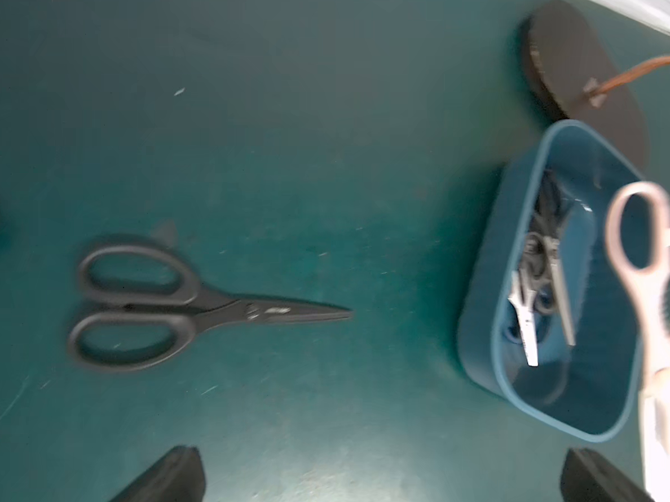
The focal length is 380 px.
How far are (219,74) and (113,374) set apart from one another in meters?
0.20

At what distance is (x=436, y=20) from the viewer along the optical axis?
1.172 ft

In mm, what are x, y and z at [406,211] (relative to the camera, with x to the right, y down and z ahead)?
(63, -32, 320)

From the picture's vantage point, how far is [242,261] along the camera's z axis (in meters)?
0.28

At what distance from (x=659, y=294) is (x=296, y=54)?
299mm

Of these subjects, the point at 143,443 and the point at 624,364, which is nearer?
the point at 143,443

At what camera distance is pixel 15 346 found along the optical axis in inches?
9.13

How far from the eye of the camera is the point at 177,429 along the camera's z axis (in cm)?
25.0

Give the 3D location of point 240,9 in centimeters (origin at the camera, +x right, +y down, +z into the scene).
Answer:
(-6.7, -16.7, 29.6)

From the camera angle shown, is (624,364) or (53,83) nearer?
(53,83)

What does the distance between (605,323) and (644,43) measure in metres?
0.39

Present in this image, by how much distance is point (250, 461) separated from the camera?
260 millimetres

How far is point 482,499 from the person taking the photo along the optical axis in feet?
1.02

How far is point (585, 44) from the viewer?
39.7 centimetres

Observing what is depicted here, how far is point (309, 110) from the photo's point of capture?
30.4 cm

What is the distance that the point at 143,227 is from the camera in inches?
10.18

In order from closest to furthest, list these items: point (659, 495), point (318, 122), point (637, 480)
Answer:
point (659, 495), point (318, 122), point (637, 480)

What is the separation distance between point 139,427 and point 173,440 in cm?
2.1

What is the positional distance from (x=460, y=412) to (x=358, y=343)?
0.11 meters

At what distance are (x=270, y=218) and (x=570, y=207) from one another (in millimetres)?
308

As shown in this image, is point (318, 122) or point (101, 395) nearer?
point (101, 395)

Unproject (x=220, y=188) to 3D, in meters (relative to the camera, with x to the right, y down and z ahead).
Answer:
(-0.076, -0.040, 0.276)

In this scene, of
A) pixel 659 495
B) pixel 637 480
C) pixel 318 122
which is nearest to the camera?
pixel 659 495
